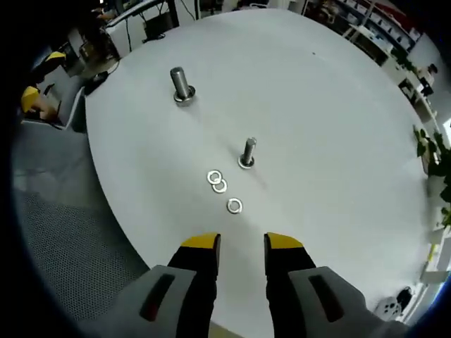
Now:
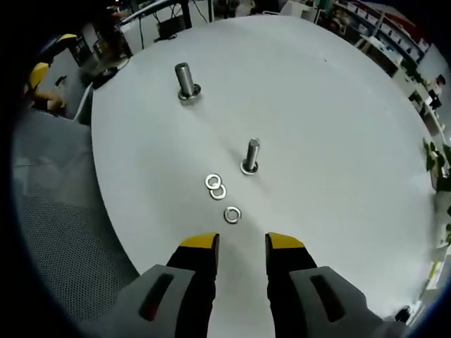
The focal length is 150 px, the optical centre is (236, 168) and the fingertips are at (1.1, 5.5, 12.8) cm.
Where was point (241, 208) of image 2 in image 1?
[241, 200]
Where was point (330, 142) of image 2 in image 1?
[321, 135]
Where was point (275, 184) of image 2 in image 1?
[270, 176]
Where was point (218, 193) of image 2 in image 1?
[219, 187]
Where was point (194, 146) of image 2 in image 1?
[193, 145]
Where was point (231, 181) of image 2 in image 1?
[230, 175]
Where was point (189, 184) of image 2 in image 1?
[191, 181]
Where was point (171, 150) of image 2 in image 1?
[171, 150]
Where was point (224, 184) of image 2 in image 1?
[224, 178]
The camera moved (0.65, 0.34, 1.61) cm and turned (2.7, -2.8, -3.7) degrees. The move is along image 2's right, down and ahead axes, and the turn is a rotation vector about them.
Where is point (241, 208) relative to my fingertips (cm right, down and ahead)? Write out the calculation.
Match in image 1: (241, 200)
Lens distortion: small
Corrected for the turn = (241, 200) rotated by (-2.7, 2.8, 3.7) degrees = (246, 208)
Disparity in x = 246 - 241 = 5 px, too small to triangulate
Depth by eye: about 15.8 cm
Right of the camera = (x - centre x) * depth / focal length = (241 - 236) * 15.8 / 150 = 0.5 cm
Down from the camera = (y - centre y) * depth / focal length = (208 - 168) * 15.8 / 150 = 4.2 cm
From the fingertips = (right, down, depth) - fingertips = (0.5, 4.2, 15.8) - (1.1, 5.5, 12.8) = (-0.6, -1.3, 3.0) cm
Between the fingers? no
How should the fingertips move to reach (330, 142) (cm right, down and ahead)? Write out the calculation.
Match in image 1: (321, 135)
Lens distortion: too large to triangulate
Depth by eye: about 18.6 cm
Right of the camera: about 13.8 cm
Down from the camera: about -3.8 cm
From the fingertips = (right, down, depth) - fingertips = (13.8, -3.8, 18.6) - (1.1, 5.5, 12.8) = (12.7, -9.3, 5.8) cm
Between the fingers? no
